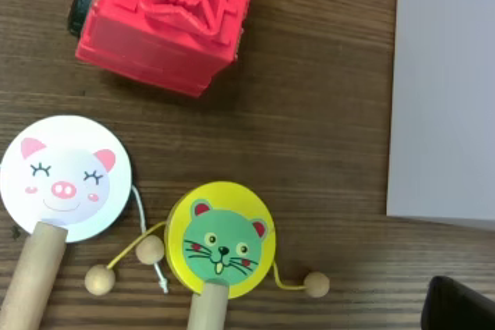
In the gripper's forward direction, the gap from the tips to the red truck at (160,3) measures 7 centimeters.
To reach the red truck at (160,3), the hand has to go left.
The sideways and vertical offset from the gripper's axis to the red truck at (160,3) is 1 centimeter left and 5 centimeters up.
